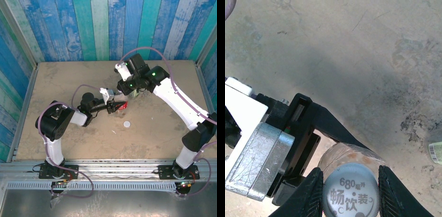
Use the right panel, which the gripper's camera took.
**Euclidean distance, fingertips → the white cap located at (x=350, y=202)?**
1.2 cm

